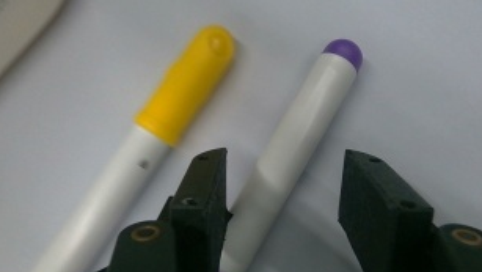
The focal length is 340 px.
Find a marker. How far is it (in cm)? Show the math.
Pixel: (192, 77)
Opposite edges: (118, 150), (151, 173)
Apparent span = √((151 − 118)² + (173 − 150)²) = 40 px
True span ≈ 1.3 cm
Distance = focal length × true span ÷ apparent span = 340 × 1.3 ÷ 40 = 11.1 cm
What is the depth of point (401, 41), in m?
0.13
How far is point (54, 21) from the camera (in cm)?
14.6
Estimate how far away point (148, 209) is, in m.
0.12
